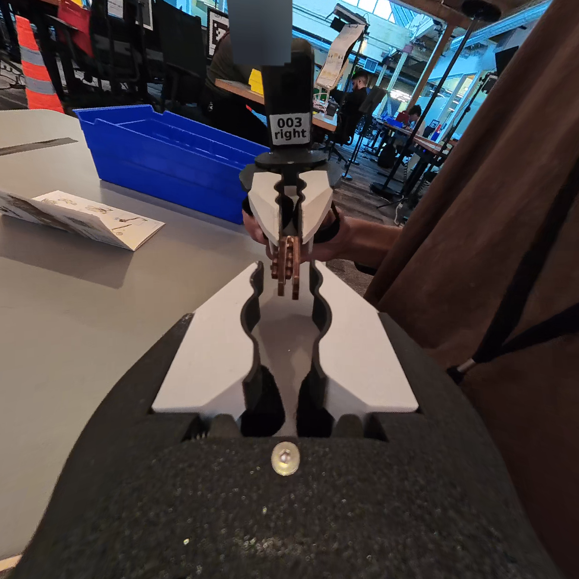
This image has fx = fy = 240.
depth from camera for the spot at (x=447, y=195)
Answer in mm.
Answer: 252 mm
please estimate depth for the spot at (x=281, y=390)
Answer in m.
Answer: 0.245 m
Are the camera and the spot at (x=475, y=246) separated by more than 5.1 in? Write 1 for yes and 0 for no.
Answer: 1
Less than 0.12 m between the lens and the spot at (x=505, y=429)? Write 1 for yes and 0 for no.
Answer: 0
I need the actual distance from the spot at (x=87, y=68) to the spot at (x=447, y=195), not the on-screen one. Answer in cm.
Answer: 320.9 cm
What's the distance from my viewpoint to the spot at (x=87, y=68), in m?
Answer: 2.093 m
